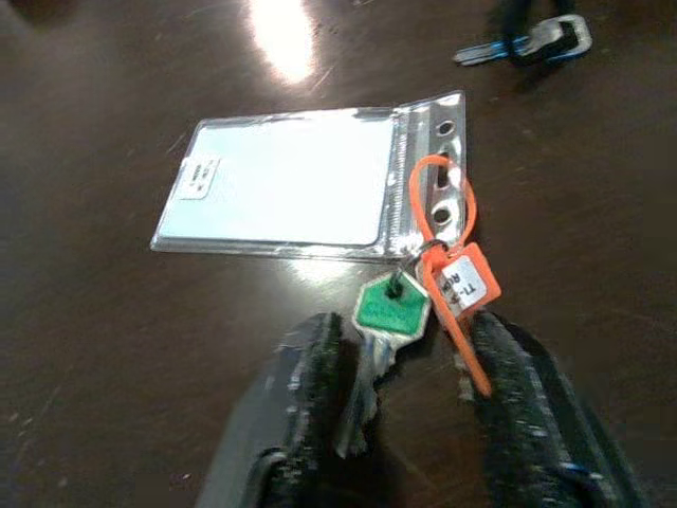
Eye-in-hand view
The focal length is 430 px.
[INFO] further back: the spot at pixel [134, 251] or the spot at pixel [336, 21]: The spot at pixel [336, 21]
[INFO] d(the spot at pixel [423, 181], the spot at pixel [134, 251]): 0.10 m
[INFO] estimated 3D distance, the spot at pixel [423, 125] to the spot at pixel [336, 21]: 0.08 m
[INFO] the spot at pixel [334, 195] to the spot at pixel [86, 234] dist: 0.10 m
[INFO] the spot at pixel [334, 195] distance to camera: 0.14 m
[INFO] the spot at pixel [423, 125] camera range: 0.14 m
